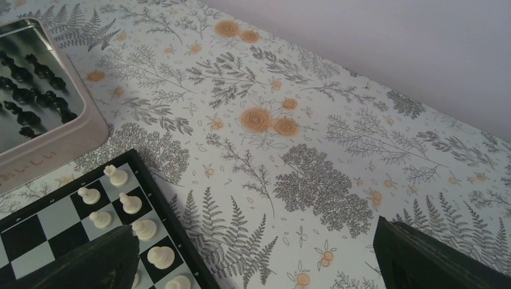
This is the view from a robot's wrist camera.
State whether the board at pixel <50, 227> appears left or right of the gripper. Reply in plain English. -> My answer: left.
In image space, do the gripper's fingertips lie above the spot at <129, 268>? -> Yes.
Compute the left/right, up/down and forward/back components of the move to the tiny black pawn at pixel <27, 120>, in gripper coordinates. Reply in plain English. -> Shift 28.4 centimetres left, 3.1 centimetres down and 21.3 centimetres forward.
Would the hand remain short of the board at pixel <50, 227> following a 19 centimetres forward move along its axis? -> No
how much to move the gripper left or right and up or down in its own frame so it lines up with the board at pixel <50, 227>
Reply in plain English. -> The in-plane displacement from the gripper axis to the board at pixel <50, 227> amounts to 20.9 centimetres left and 10.9 centimetres down.
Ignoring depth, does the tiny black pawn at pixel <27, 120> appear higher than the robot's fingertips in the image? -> Yes.
